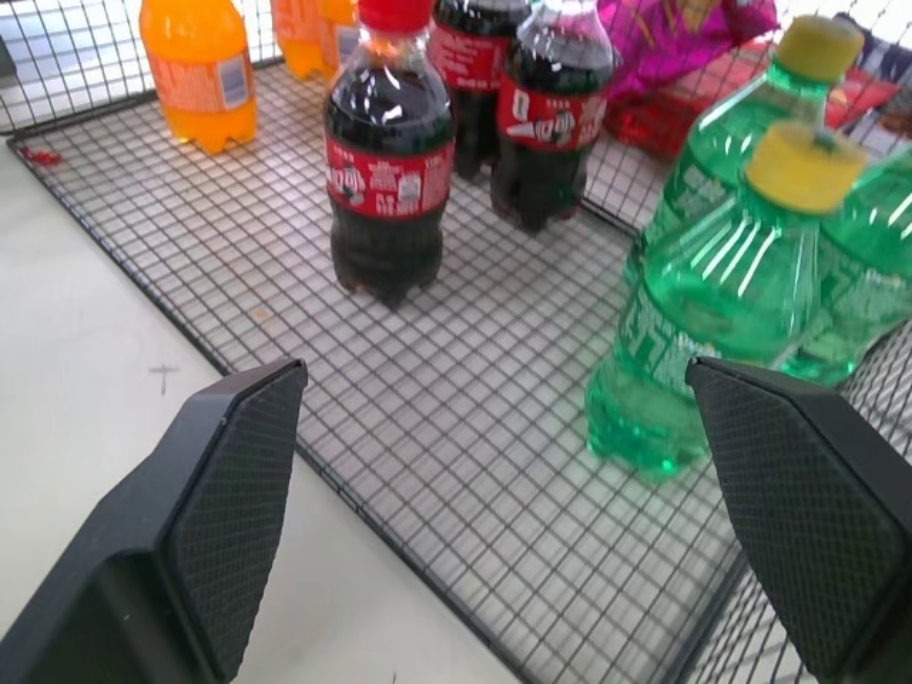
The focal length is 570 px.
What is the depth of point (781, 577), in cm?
7.6
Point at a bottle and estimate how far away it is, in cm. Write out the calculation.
Pixel: (727, 288)
Opposite edges: (646, 263), (802, 333)
Span in the image = sqrt((802 - 646)^2 + (333 - 263)^2) = 171 px
True span ≈ 6.0 cm
Distance from the camera = focal length * true span / span in the image = 570 * 6.0 / 171 = 20.0 cm
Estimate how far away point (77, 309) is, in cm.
29.2
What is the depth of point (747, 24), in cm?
41.6
